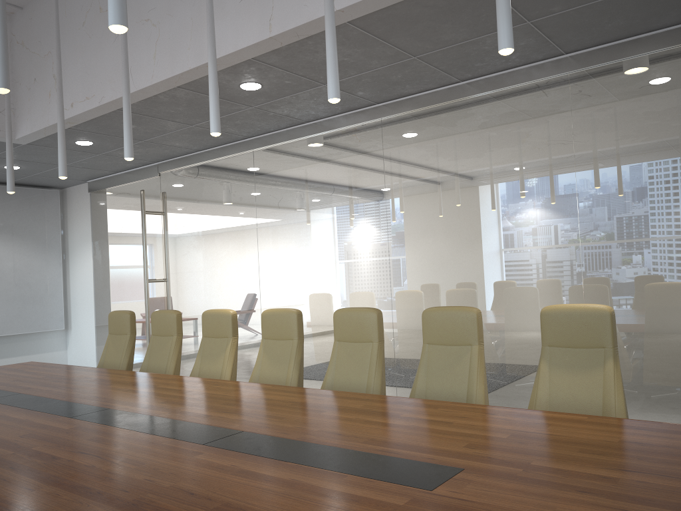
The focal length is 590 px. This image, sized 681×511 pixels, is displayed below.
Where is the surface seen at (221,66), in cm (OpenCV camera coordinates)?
(-101, -161, 504)

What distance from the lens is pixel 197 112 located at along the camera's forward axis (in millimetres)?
6372

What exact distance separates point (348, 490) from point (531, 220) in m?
3.97

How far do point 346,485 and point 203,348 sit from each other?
11.9 ft

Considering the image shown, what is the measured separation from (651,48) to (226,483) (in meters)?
4.69

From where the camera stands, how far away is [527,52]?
5.11m

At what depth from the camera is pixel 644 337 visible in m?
4.88

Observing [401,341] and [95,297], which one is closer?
[401,341]

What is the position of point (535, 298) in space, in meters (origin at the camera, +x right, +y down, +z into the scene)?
(1.80, 0.40, 5.43)

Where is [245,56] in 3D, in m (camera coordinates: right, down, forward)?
(-0.78, -1.63, 4.85)

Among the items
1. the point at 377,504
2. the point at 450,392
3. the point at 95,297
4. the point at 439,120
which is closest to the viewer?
the point at 377,504

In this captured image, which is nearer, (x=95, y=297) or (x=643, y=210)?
(x=643, y=210)

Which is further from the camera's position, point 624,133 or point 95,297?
point 95,297

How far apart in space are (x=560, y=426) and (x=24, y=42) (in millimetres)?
7096

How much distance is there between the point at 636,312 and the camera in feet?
16.1

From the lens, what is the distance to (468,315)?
392 cm

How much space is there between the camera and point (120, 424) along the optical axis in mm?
3283

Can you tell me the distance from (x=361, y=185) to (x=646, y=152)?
9.46ft

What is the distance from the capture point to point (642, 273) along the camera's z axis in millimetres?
4891

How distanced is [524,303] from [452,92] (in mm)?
2204

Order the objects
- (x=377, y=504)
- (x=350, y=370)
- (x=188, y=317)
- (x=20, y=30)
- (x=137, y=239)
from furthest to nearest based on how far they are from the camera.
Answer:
(x=137, y=239) → (x=188, y=317) → (x=20, y=30) → (x=350, y=370) → (x=377, y=504)

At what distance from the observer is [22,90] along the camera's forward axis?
693cm

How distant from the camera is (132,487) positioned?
7.34ft
